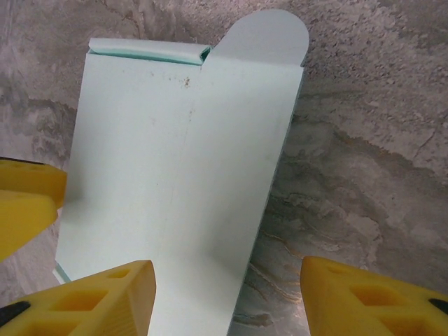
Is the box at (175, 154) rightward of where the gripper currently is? No
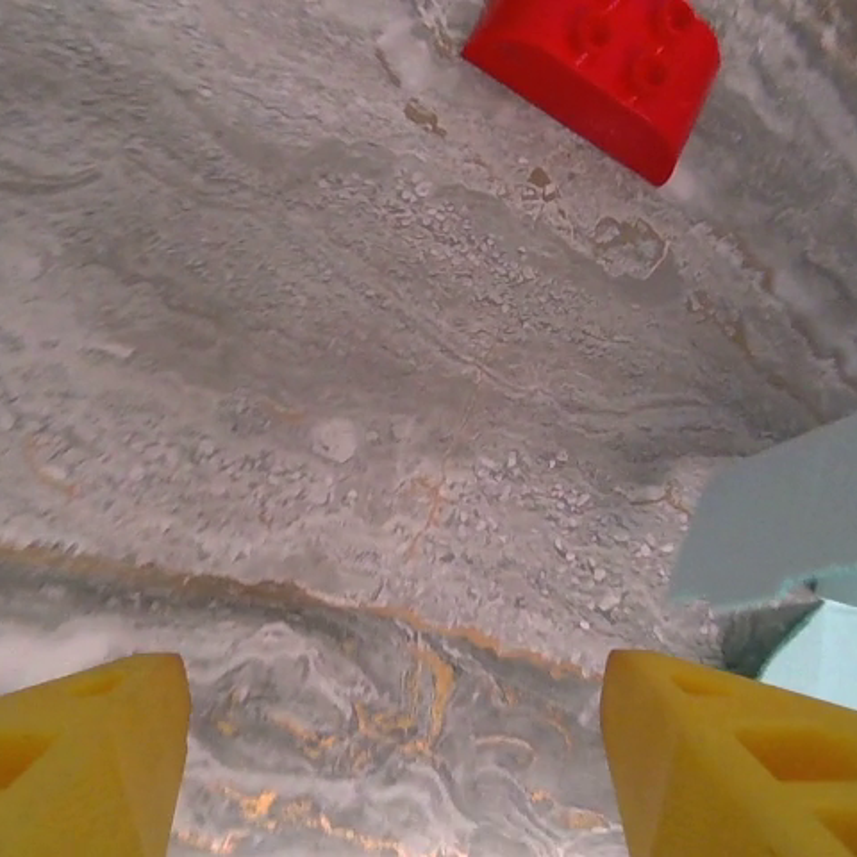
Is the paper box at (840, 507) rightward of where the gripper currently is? Yes
